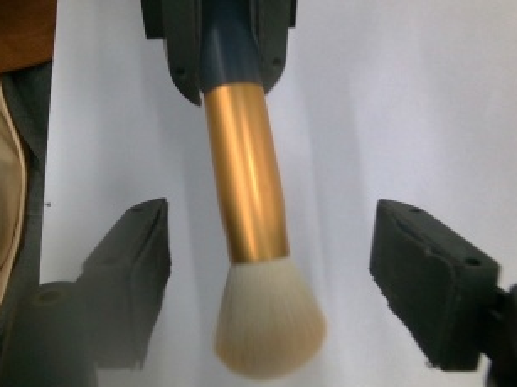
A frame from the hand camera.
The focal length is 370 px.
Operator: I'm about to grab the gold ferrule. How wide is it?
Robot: 1.6 centimeters.
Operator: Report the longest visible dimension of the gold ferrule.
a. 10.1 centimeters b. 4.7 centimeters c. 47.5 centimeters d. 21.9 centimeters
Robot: b
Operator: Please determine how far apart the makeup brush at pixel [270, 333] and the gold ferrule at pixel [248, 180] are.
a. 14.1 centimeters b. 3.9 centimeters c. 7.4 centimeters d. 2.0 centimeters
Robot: b
